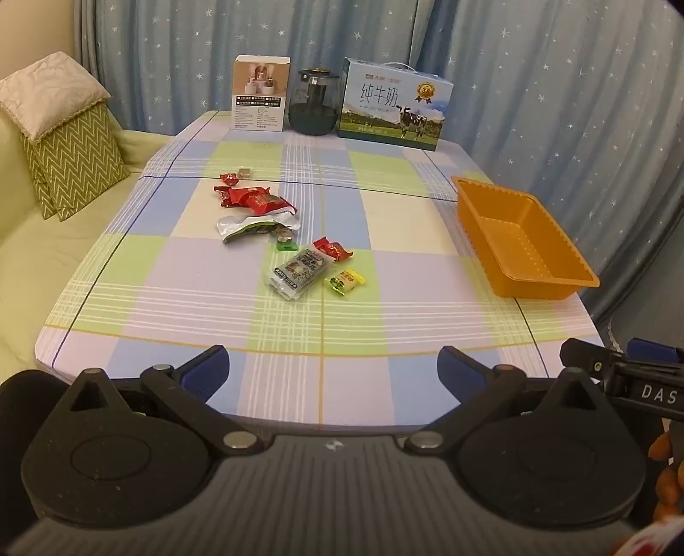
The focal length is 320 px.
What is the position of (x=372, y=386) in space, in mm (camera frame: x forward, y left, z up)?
(305, -39, -116)

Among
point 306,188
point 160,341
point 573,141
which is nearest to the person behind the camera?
point 160,341

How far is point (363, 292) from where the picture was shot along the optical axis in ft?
1.30

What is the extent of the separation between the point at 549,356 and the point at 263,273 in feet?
1.32

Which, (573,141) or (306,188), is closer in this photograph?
(306,188)

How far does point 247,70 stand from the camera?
627mm

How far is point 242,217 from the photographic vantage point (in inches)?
17.41

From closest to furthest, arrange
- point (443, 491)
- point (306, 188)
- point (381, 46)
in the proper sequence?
1. point (443, 491)
2. point (306, 188)
3. point (381, 46)

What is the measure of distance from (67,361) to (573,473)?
1.322 ft

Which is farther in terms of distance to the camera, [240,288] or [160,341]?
[240,288]

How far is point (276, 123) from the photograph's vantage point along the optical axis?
732mm

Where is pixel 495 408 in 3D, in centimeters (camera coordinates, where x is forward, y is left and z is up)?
(6.7, -4.0, -3.4)

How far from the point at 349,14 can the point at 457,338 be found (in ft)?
3.31

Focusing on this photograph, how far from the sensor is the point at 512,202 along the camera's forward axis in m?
0.57

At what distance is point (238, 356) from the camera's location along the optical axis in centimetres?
30.6

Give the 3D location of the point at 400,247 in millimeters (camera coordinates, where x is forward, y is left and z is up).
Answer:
(472, -101, 34)

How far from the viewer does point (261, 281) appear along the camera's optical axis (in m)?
0.38

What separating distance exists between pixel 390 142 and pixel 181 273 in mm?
635

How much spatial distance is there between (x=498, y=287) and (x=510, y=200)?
0.846ft

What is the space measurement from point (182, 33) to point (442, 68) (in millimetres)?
977

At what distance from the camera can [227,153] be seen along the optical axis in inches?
24.37

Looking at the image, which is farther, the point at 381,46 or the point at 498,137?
the point at 498,137

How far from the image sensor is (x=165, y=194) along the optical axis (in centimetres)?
48.6
